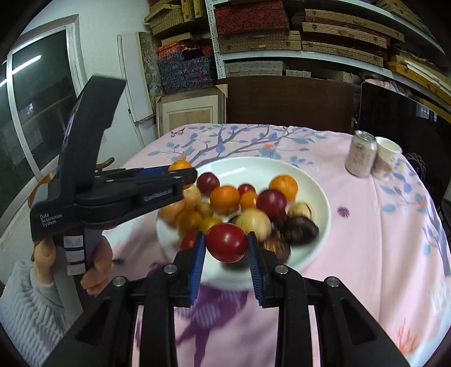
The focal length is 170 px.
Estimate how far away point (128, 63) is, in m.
0.916
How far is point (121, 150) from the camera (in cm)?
117.0
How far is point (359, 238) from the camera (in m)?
0.201
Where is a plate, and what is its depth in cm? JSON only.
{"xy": [257, 171], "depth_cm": 33.3}
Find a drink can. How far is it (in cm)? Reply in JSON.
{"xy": [360, 158], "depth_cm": 27.7}
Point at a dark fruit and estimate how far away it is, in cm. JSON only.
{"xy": [271, 201], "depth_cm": 19.9}
